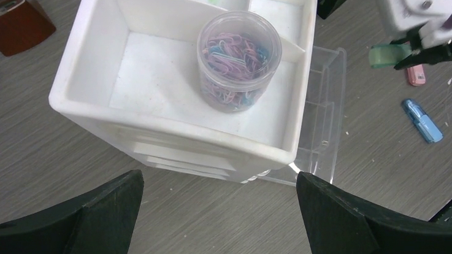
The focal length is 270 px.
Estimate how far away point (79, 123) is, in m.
0.182
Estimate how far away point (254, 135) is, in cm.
22.4
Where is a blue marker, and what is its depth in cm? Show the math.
Position in the image: (430, 130)
Opposite edges: (404, 100), (437, 141)
Size in the image = sqrt((437 - 404)^2 + (141 - 100)^2) = 53 px
Physical size ≈ 8.7 cm
Depth = focal length * physical size / size in the image = 270 * 8.7 / 53 = 44.3 cm
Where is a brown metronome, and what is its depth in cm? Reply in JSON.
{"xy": [9, 17], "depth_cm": 38.8}
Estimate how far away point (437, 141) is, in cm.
44.5
